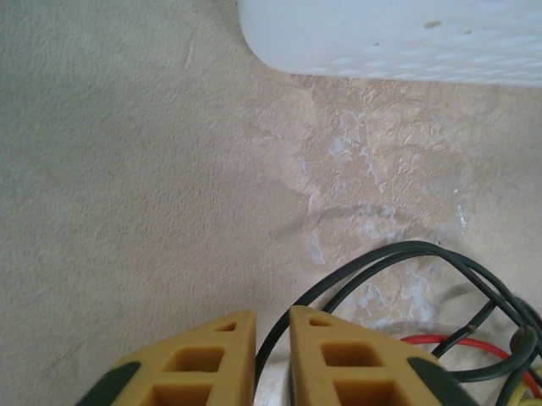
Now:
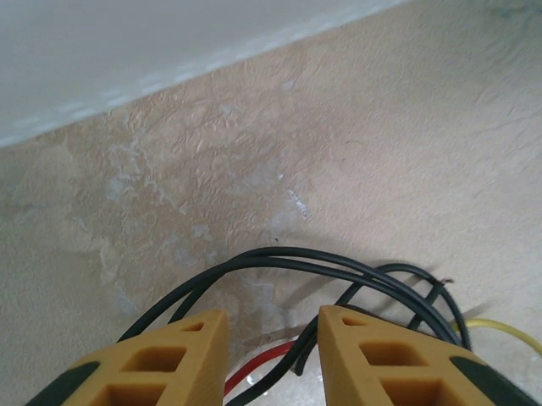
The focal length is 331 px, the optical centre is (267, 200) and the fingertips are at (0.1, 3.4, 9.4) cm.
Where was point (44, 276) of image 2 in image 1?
[261, 200]
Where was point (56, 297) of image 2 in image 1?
[264, 223]
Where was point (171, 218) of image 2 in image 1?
[371, 191]
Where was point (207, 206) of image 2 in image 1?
[399, 193]
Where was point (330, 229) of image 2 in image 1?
[478, 250]
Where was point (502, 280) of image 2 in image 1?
out of view
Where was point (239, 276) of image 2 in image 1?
[405, 263]
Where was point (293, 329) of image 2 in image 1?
[430, 325]
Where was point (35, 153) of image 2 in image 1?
[285, 88]
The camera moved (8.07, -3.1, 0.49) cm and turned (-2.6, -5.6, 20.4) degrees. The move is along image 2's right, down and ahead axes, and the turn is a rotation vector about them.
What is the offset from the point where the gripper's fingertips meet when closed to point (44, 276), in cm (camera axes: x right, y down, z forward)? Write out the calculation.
In image 1: (261, 200)
Lens distortion: small
Without the rotation = (261, 200) rotated by (2.6, 5.6, -20.4) degrees = (290, 182)
Parallax in x = 290 − 44 = 246 px
Pixels from centre = 290 − 267 = 23 px
Depth = (focal length × move right − pixels from centre × move ahead) ÷ parallax = (331 × 8.07 − 23 × 0.49) ÷ 246 = (2671.17 − 11.27) ÷ 246 = 2659.9 ÷ 246 = 10.8 cm
Right of the camera = (x − centre x) × depth ÷ focal length = (44 − 267) × 10.8 ÷ 331 = -7.3 cm
Down from the camera = (y − centre y) × depth ÷ focal length = (276 − 200) × 10.8 ÷ 331 = 2.5 cm
Offset = (right, down, depth) − fingertips = (-7.3, 2.5, 10.8) − (0.1, 3.4, 9.4) = (-7.4, -0.9, 1.4) cm
Between the fingers? no
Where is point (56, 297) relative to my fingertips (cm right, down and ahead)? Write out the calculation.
In image 1: (264, 223)
Lens distortion: small
Without the rotation = (264, 223) rotated by (2.6, 5.6, -20.4) degrees = (301, 202)
Parallax in x = 301 − 56 = 245 px
Pixels from centre = 301 − 267 = 34 px
Depth = (focal length × move right − pixels from centre × move ahead) ÷ parallax = (331 × 8.07 − 34 × 0.49) ÷ 245 = (2671.17 − 16.66) ÷ 245 = 2654.51 ÷ 245 = 10.8 cm
Right of the camera = (x − centre x) × depth ÷ focal length = (56 − 267) × 10.8 ÷ 331 = -6.9 cm
Down from the camera = (y − centre y) × depth ÷ focal length = (297 − 200) × 10.8 ÷ 331 = 3.2 cm
Offset = (right, down, depth) − fingertips = (-6.9, 3.2, 10.8) − (0.1, 3.4, 9.4) = (-7.0, -0.2, 1.4) cm
Between the fingers? no
